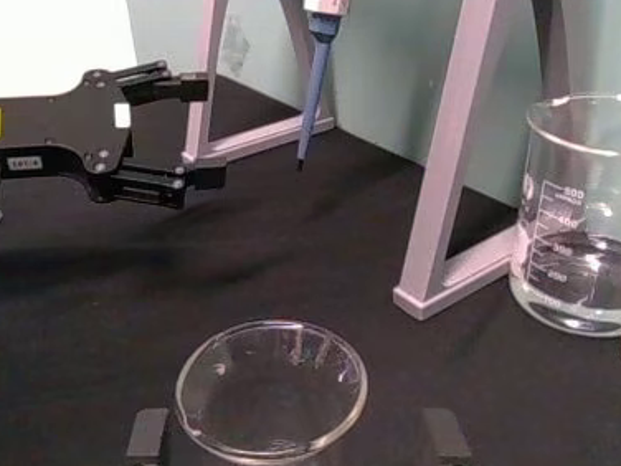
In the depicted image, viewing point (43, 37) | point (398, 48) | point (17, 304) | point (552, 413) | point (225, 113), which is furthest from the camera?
point (43, 37)

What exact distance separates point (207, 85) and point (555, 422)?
273 millimetres

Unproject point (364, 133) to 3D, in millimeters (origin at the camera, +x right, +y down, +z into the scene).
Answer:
(52, -99, 646)

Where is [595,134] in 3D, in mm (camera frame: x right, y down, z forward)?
(170, -59, 401)

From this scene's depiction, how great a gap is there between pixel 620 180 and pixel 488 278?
0.116m

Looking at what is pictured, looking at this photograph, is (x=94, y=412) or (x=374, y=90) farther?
(x=374, y=90)

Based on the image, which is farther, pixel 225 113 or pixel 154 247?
pixel 225 113

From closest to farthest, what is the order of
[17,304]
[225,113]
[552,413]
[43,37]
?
[552,413], [17,304], [225,113], [43,37]

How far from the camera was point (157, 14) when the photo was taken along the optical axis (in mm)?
957

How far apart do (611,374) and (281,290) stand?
0.198 metres

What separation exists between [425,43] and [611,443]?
1.138ft

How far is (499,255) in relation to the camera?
436mm

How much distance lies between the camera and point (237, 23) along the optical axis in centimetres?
77.6

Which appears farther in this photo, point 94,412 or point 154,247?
point 154,247

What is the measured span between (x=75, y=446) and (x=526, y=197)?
279 mm

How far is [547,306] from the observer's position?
38.8cm

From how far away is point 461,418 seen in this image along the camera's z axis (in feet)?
1.096

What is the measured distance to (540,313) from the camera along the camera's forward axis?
0.393 meters

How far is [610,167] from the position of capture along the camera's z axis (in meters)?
0.330

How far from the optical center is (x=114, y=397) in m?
0.347

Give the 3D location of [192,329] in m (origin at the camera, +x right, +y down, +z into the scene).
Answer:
(-0.073, 0.059, 0.396)

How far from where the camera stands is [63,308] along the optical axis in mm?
417

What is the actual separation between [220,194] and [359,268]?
16.1 cm
